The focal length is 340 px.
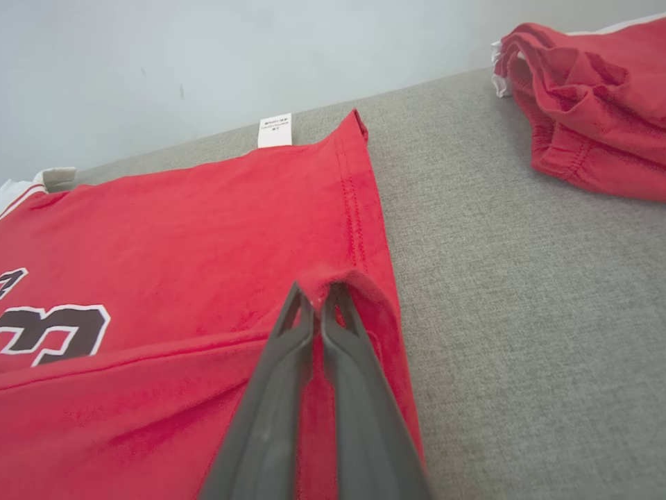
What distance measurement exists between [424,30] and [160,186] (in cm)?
36.4

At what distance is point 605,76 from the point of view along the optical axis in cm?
15.3

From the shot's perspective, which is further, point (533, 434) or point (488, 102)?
point (488, 102)

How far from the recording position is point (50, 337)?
169mm

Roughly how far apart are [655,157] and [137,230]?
11.24 inches

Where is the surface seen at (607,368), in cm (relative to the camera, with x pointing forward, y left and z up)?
(11.9, -9.9, -4.3)

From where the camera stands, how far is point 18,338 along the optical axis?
0.173 meters

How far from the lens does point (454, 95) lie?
0.934ft

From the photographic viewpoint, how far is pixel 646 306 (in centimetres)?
13.2

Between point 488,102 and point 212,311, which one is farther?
point 488,102

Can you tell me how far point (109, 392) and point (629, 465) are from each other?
188 millimetres

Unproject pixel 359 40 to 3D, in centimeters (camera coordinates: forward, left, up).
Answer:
(43.1, -3.1, 25.3)

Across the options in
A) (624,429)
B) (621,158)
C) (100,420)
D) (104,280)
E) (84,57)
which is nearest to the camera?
(624,429)

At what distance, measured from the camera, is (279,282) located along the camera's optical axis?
0.164 meters

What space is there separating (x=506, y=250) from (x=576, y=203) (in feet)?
0.160

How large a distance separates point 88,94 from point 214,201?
1.201 ft

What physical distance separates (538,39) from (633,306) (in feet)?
0.497

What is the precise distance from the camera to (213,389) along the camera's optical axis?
0.129 m

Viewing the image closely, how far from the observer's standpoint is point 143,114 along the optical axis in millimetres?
471

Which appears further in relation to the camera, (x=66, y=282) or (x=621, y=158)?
(x=66, y=282)

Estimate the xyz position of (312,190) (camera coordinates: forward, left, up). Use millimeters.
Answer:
(211, 13, 36)

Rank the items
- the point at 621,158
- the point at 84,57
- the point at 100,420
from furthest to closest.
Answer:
the point at 84,57 > the point at 621,158 > the point at 100,420

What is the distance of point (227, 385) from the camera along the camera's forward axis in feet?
0.423
